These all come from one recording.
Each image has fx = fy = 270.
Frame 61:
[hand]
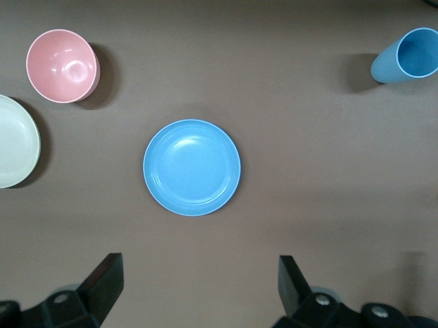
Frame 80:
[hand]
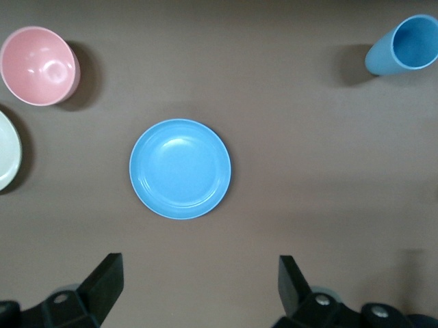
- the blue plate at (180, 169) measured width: 20 cm
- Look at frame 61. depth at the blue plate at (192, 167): 56 cm
